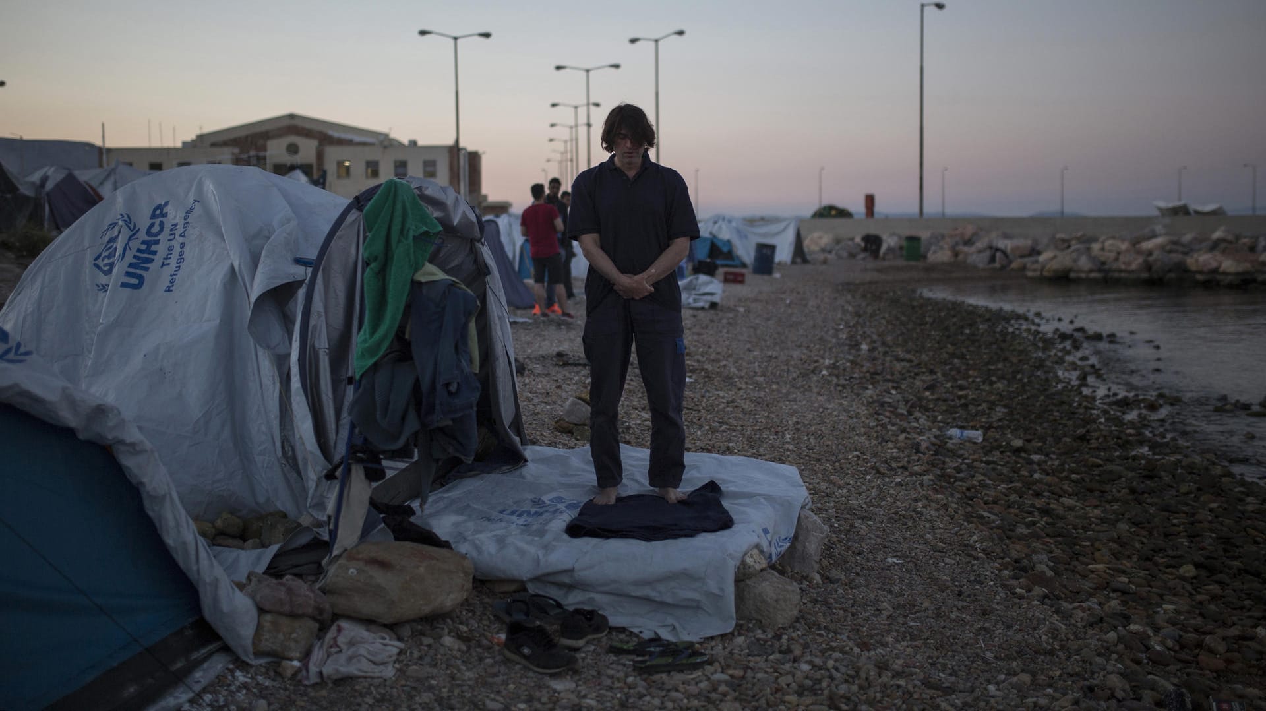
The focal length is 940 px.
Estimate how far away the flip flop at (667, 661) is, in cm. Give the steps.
Edges: (634, 665), (710, 658)
Actual size ≈ 27.8 cm
Size in the image = √((710 − 634)² + (665 − 658)²) = 76 px
Depth = focal length × actual size / size in the image = 940 × 27.8 / 76 = 343.8 cm
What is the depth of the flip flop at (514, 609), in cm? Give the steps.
Edges: (493, 611), (530, 607)
Actual size ≈ 14.5 cm
Size in the image = √((530 − 493)² + (611 − 607)²) = 37 px
Depth = focal length × actual size / size in the image = 940 × 14.5 / 37 = 368.4 cm
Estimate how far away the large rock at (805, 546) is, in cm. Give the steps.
Edges: (815, 514), (788, 573)
Actual size ≈ 30.6 cm
Size in the image = √((815 − 788)² + (573 − 514)²) = 65 px
Depth = focal length × actual size / size in the image = 940 × 30.6 / 65 = 442.5 cm
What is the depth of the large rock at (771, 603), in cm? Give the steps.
Edges: (734, 599), (800, 599)
Actual size ≈ 26.7 cm
Size in the image = 800 − 734 = 66 px
Depth = focal length × actual size / size in the image = 940 × 26.7 / 66 = 380.3 cm
